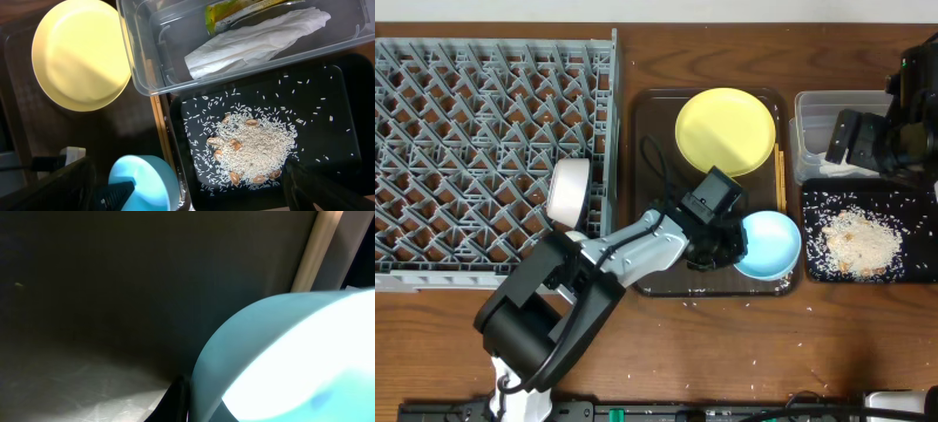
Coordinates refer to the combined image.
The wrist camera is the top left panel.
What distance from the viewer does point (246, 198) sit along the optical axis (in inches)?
11.86

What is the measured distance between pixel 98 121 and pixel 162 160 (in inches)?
5.40

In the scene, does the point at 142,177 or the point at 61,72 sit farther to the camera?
the point at 61,72

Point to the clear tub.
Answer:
[140, 64]

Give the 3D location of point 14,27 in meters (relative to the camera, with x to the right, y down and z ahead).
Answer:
(-0.317, -0.143, 0.348)

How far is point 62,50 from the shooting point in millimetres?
337

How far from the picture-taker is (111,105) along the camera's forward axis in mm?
331

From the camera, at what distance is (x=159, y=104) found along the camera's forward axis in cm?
31.5

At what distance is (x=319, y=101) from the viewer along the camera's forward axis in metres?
0.282

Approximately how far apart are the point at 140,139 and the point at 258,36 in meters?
0.246

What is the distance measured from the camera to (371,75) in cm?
23.8

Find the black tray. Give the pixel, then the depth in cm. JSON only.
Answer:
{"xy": [328, 105], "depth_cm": 28.0}

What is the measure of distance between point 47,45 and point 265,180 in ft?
1.440

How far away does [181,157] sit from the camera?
29.9 cm

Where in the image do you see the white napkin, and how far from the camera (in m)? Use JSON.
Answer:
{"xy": [252, 38], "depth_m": 0.266}

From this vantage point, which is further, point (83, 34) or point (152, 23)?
point (83, 34)

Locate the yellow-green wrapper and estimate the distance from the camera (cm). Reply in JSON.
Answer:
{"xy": [235, 12], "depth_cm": 26.7}

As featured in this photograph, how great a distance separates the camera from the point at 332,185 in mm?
66

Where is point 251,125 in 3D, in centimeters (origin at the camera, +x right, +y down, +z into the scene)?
(10.2, 3.2, 29.7)

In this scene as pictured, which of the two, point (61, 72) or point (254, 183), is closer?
point (254, 183)

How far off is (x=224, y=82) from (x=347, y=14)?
0.194 metres
